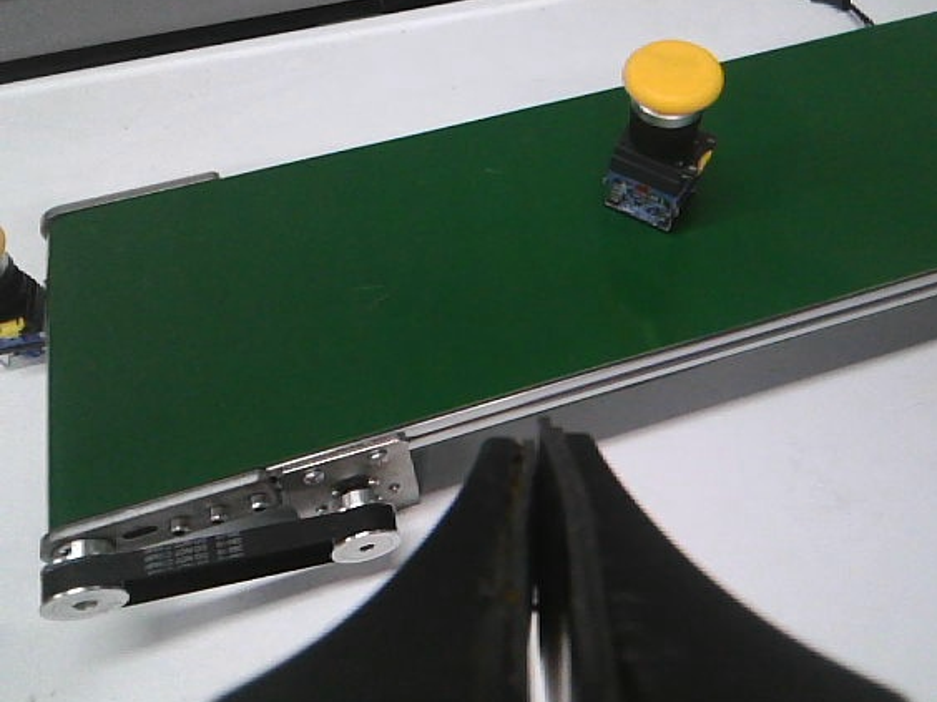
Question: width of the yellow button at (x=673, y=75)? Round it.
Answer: 4 cm.

